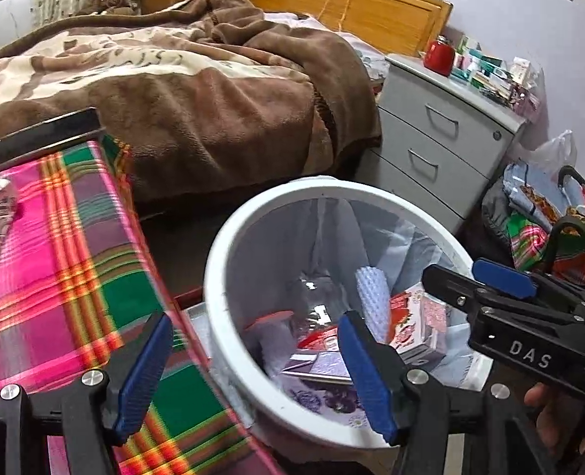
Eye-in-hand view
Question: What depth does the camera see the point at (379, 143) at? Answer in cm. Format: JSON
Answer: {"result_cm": 85}

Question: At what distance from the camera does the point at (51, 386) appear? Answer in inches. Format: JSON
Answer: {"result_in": 5}

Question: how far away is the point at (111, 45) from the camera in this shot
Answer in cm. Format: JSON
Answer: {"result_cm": 78}

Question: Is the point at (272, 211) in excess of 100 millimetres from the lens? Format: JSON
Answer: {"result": true}

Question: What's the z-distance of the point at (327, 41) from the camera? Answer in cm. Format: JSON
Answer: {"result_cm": 70}

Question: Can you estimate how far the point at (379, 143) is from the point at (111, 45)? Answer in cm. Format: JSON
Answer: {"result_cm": 97}

